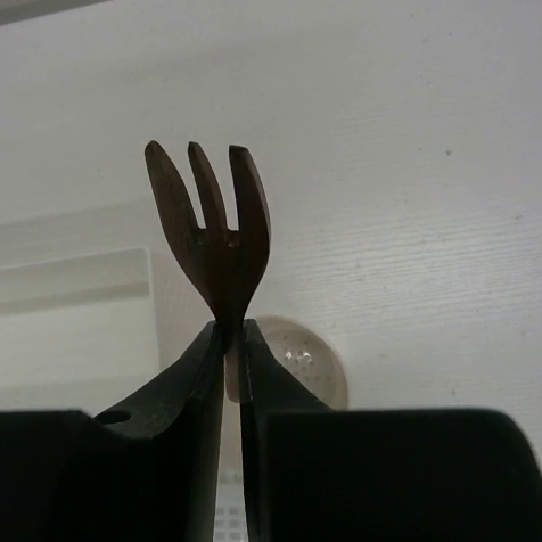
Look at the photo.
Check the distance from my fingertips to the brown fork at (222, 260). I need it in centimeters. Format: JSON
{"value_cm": 2}
